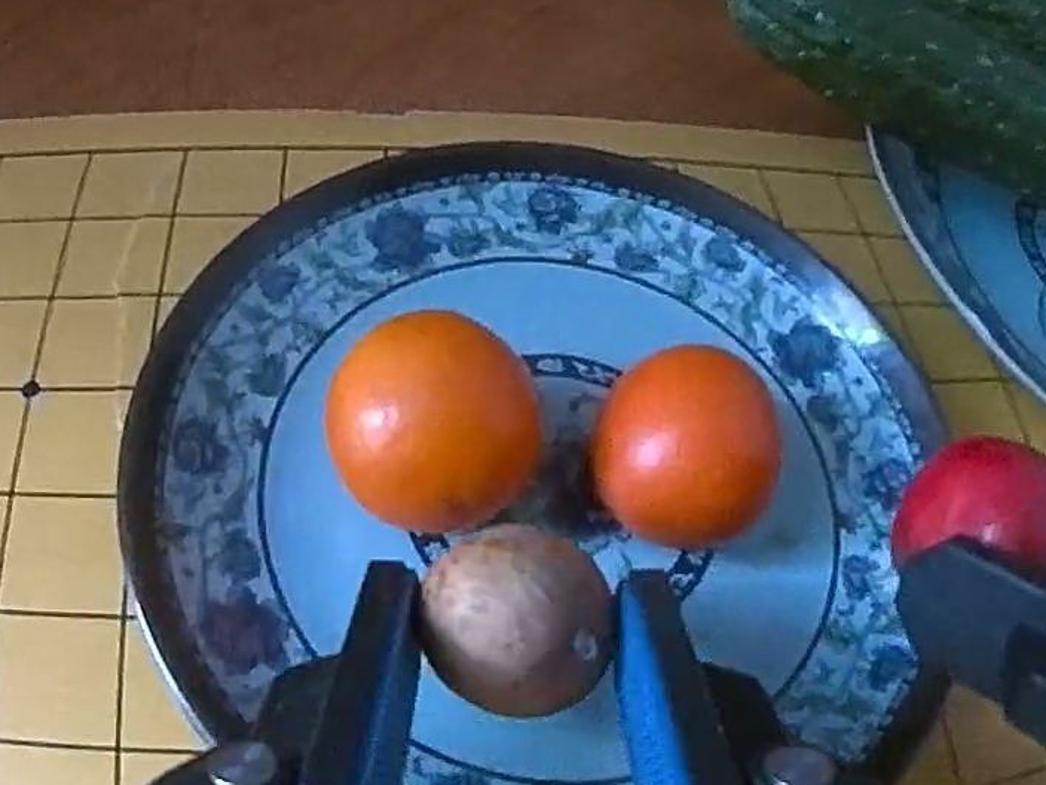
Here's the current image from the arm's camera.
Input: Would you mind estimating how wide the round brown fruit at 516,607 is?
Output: around 2.4 centimetres
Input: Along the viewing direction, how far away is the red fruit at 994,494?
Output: around 11.3 centimetres
